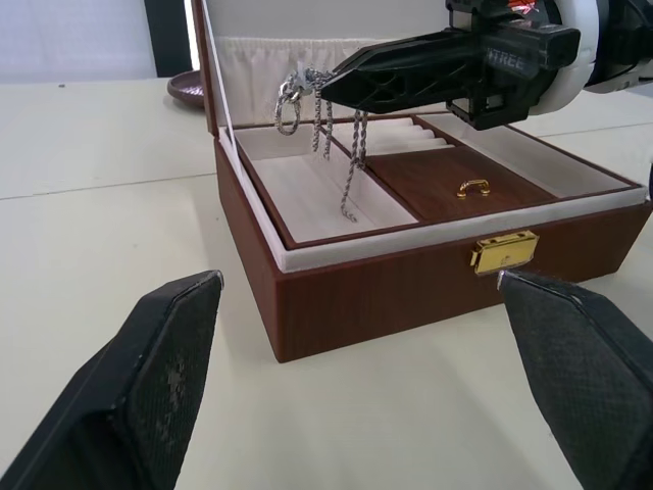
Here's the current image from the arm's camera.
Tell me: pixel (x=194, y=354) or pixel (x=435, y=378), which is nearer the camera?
Pixel (x=194, y=354) is closer.

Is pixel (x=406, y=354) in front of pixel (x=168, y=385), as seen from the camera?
No

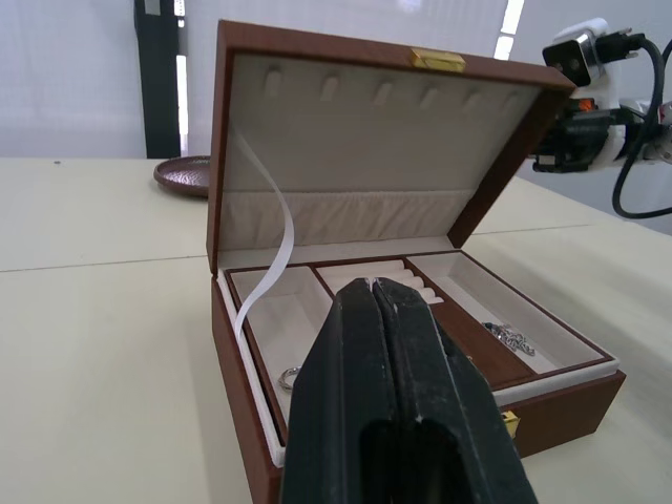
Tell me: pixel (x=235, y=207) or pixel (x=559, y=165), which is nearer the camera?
Pixel (x=235, y=207) is closer.

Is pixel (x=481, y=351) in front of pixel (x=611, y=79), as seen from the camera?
Yes

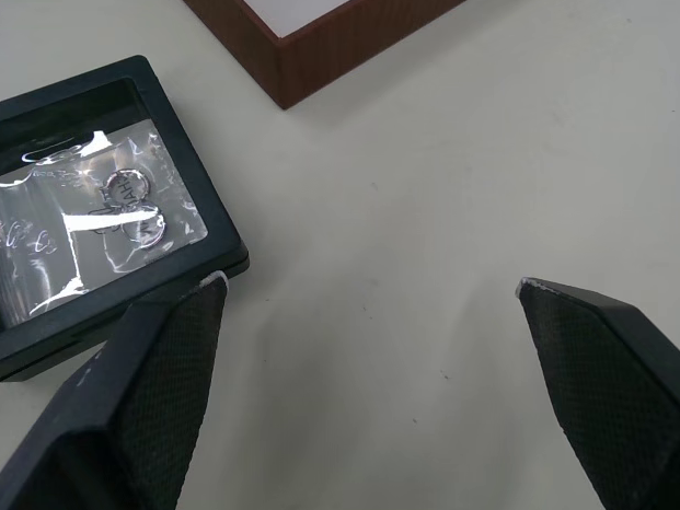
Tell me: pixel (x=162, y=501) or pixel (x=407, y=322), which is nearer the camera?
Pixel (x=162, y=501) is closer.

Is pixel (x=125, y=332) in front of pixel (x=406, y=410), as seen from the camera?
Yes

